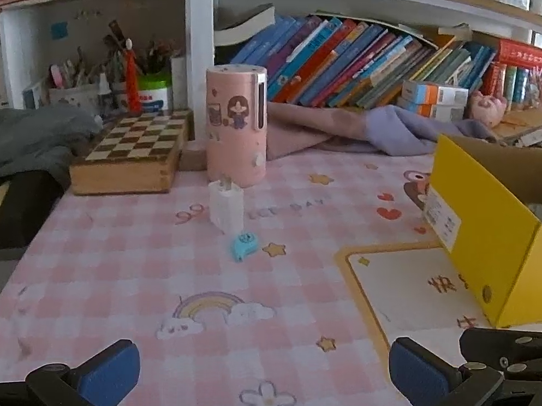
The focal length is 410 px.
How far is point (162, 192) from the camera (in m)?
0.554
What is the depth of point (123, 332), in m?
0.335
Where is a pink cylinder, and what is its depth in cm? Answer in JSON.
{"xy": [236, 88], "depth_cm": 49.3}
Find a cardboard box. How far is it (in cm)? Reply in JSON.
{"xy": [511, 258], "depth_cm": 31.6}
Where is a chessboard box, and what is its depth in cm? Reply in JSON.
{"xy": [117, 174], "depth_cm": 53.2}
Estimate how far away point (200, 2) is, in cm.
59.9
